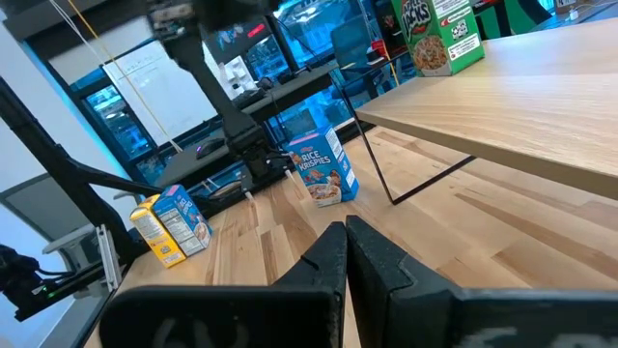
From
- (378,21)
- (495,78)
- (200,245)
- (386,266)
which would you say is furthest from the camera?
(378,21)

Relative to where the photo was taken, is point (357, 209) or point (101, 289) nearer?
point (357, 209)

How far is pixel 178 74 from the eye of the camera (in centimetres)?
324.9

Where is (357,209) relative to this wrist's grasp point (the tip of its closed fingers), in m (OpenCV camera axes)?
(0.055, 0.034, 0.371)

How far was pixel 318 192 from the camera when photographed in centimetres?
52.7

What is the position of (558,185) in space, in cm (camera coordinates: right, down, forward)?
(26.1, 1.1, 33.2)

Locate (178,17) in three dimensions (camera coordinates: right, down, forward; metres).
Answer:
(-0.164, -0.188, 0.371)

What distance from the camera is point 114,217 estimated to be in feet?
2.356

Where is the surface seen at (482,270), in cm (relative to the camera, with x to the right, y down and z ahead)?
(15.3, 8.7, 28.4)

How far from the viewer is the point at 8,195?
168.9 centimetres

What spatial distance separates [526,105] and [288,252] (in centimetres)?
35.6

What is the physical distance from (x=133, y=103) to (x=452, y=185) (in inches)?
144.53

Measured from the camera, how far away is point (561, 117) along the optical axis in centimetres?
16.5

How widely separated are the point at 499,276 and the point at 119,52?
12.695 feet

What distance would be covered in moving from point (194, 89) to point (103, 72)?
3.085 feet

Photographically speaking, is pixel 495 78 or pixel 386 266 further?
pixel 495 78

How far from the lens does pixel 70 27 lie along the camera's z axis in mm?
3073

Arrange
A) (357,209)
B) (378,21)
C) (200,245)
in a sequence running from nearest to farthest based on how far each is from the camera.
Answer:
1. (357,209)
2. (200,245)
3. (378,21)

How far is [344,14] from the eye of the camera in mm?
3041

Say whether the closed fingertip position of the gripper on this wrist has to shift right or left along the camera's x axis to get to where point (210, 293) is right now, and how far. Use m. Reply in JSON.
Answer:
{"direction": "left", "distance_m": 0.022}

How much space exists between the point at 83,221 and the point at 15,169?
719 mm

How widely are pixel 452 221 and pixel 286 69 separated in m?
1.232

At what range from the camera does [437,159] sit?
504 millimetres

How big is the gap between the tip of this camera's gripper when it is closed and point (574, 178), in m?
0.104

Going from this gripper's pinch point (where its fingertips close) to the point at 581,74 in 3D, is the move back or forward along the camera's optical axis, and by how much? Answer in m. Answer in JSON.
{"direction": "forward", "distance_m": 0.085}

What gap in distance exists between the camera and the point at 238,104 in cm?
118.5

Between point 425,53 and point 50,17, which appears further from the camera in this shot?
point 50,17
